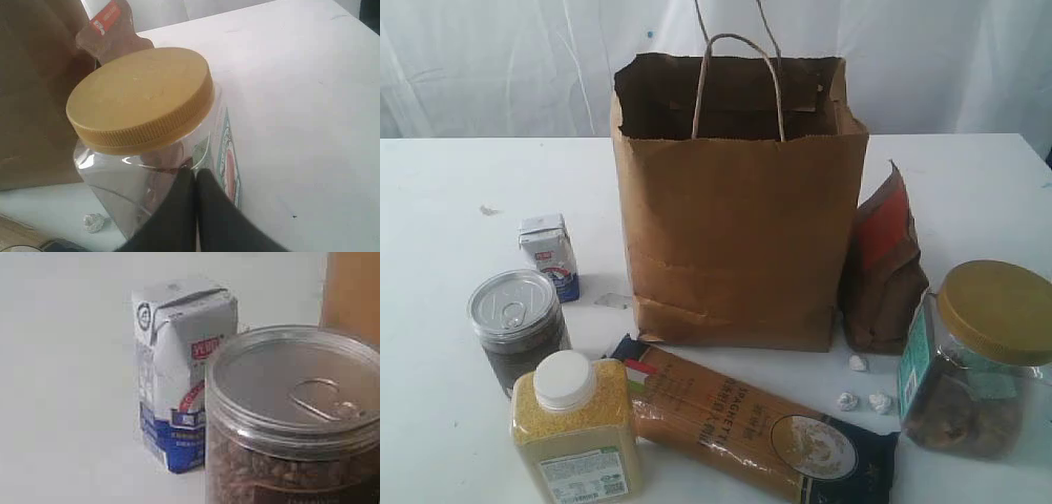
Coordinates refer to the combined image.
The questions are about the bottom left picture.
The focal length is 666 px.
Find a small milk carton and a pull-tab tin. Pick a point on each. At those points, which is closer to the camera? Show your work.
Small milk carton: pixel (181, 367), depth ≈ 35.2 cm
Pull-tab tin: pixel (303, 489), depth ≈ 24.0 cm
Depths: 24.0 < 35.2
Closer: pull-tab tin
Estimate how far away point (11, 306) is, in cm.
57.7
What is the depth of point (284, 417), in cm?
23.6
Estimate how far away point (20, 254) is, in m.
0.666
